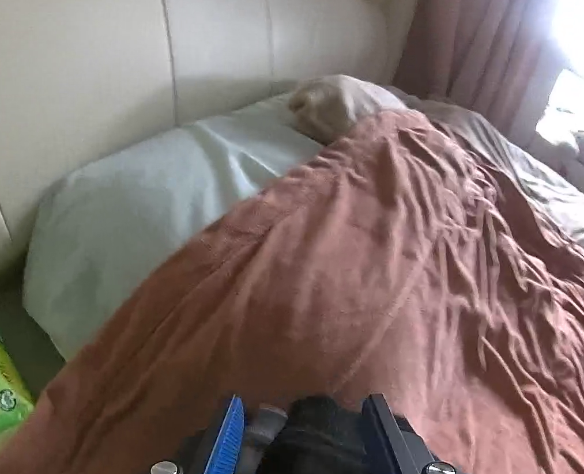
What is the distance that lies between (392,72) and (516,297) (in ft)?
3.257

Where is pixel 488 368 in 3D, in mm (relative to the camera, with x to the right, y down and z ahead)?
(225, 140, 339)

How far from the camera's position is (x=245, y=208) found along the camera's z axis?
269mm

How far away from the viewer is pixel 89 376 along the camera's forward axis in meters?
0.194

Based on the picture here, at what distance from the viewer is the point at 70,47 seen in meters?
0.226

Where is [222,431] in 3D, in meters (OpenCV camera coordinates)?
(-0.020, 0.054, 0.089)

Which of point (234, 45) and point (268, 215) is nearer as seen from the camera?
point (268, 215)

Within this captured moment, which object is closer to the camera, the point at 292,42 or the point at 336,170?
the point at 336,170

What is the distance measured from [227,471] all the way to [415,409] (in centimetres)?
21.1

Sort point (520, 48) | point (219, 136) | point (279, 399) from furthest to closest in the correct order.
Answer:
point (520, 48) → point (219, 136) → point (279, 399)

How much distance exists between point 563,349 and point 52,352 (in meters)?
0.615

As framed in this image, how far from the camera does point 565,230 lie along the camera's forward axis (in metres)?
0.644

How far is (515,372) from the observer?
349mm

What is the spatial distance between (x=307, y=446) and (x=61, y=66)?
1.067ft

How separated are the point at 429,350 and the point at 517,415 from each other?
0.174 m

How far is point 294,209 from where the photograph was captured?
0.278m

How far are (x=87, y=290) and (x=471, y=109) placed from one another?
4.248 ft

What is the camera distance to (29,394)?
7.46 inches

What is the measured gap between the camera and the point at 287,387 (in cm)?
20.2

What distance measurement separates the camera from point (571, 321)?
44.4 centimetres

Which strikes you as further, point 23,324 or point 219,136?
point 219,136

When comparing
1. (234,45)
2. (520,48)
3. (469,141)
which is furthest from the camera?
(520,48)

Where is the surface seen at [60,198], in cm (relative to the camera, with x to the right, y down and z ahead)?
(-19.5, -4.3, 25.7)
